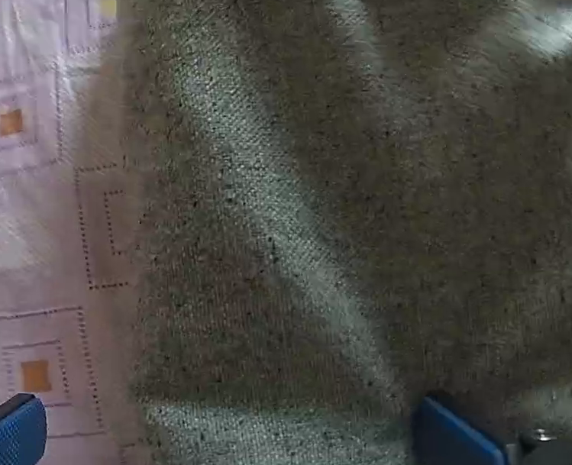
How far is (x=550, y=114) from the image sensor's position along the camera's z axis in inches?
5.43

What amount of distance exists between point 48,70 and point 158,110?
8.1 cm

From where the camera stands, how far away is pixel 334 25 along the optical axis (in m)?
0.136

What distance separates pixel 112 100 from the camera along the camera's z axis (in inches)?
7.13

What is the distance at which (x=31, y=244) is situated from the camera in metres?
0.166

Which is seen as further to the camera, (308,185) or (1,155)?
(1,155)

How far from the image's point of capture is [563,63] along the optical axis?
0.452 feet

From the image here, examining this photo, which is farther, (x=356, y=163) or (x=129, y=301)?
(x=129, y=301)

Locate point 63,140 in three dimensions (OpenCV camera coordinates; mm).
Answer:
(-73, -31, 177)

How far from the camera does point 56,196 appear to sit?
17.1 cm

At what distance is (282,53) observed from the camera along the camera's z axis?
0.135 meters

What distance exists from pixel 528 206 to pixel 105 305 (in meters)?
0.122

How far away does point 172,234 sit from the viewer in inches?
5.13

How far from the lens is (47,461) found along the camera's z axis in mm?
148

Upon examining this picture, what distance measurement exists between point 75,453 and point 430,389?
10.2 cm

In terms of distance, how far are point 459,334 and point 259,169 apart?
0.064 meters

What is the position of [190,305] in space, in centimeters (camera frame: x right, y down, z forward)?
(-2.2, 1.7, 13.0)

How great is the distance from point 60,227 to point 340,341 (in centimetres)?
9.4

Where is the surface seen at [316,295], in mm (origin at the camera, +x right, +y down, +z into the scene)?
(7, 15, 133)

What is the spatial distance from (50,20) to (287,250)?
137 mm

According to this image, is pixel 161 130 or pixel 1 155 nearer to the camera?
pixel 161 130
